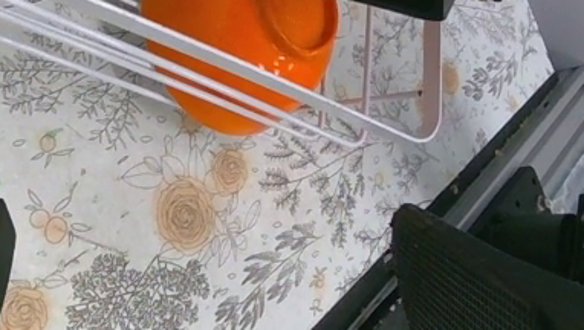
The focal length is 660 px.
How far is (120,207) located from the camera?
0.333m

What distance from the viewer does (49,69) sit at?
1.026 feet

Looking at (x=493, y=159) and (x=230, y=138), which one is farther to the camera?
(x=493, y=159)

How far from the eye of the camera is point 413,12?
28.0 centimetres

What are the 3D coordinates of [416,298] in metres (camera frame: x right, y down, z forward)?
(0.024, 0.026, 0.136)

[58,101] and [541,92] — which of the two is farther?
[541,92]

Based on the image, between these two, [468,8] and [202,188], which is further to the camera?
[468,8]

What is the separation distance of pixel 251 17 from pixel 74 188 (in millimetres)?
120

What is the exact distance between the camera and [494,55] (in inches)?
24.94

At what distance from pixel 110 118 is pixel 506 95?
42.3 centimetres

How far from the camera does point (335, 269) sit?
0.441 meters

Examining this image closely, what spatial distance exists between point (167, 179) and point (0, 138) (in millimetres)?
95

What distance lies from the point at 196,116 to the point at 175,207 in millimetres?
54

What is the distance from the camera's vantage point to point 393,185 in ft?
1.633

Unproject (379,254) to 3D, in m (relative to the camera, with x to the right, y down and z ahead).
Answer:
(0.060, 0.062, 0.476)

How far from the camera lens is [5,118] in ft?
0.964

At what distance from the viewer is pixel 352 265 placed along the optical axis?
455 mm
